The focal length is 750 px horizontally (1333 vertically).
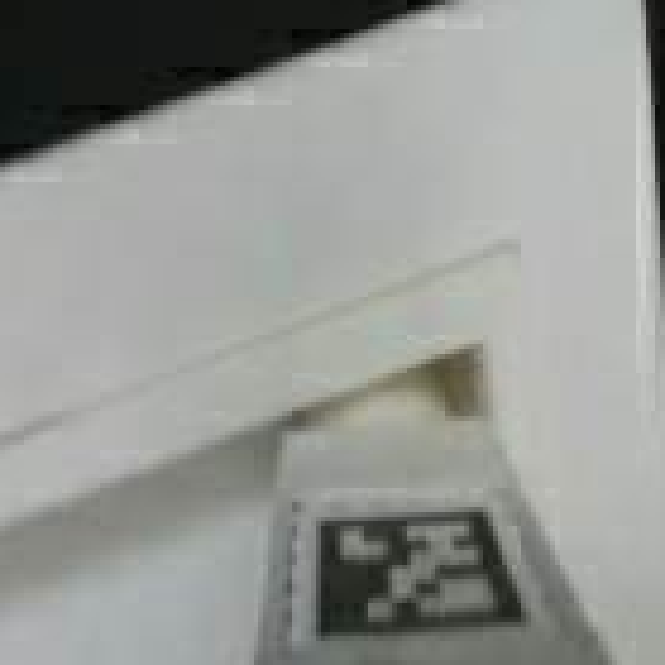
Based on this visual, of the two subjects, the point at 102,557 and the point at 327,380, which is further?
the point at 102,557

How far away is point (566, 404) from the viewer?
0.114m

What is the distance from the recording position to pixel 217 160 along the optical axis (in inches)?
4.37

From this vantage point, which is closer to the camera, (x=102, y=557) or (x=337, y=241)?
(x=337, y=241)

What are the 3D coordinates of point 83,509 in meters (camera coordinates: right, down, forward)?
(-0.046, 0.019, 0.144)

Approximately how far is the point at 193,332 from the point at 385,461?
0.033 meters

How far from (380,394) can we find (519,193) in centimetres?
2.7

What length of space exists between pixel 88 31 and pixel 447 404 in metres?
0.072

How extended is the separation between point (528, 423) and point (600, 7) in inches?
1.42

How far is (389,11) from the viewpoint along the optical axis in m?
0.134

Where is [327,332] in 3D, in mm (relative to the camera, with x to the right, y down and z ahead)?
(-1, 0, 113)

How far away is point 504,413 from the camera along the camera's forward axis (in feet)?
0.375

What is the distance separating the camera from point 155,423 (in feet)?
0.377

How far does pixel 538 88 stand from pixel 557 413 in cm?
2.8

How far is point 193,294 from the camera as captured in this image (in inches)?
4.46

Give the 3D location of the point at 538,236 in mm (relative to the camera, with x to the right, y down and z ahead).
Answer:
(31, -8, 112)

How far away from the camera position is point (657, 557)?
0.117 metres

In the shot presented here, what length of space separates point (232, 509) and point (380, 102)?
2.24 inches

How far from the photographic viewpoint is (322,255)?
11.2 cm

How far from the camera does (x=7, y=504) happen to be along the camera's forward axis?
0.116 m
